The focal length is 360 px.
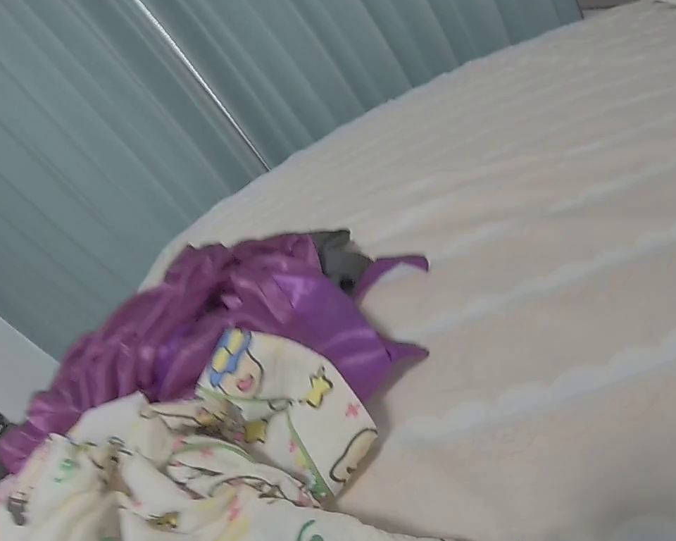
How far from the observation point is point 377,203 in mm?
436

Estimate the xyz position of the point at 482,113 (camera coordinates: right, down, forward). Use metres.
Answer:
(0.206, -0.236, 0.517)

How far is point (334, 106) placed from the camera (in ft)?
4.130

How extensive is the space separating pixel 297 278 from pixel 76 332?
206.9 cm

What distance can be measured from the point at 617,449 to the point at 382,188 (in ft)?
1.303

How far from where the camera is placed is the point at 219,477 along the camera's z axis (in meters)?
0.153

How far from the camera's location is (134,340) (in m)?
0.234

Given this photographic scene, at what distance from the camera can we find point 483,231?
285mm

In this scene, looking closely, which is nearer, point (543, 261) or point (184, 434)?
point (184, 434)

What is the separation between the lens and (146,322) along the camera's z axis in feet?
0.793

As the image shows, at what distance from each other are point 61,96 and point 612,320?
167.3cm

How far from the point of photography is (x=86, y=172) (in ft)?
4.300

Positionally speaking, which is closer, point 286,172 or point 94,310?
point 286,172

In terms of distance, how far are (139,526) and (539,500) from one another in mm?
188

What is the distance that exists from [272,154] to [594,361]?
4.338 ft

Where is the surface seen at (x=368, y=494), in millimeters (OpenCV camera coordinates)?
(16, 109, 157)

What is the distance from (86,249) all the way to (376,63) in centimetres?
139.4

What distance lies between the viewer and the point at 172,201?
4.607ft

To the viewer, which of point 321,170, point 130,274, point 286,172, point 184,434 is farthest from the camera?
point 130,274

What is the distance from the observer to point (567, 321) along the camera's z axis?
0.178 m

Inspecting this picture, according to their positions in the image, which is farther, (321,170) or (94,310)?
(94,310)

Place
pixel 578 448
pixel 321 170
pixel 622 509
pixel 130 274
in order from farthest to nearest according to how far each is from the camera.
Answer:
pixel 130 274 > pixel 321 170 > pixel 578 448 > pixel 622 509

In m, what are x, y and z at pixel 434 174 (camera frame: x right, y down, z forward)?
(0.109, -0.113, 0.421)
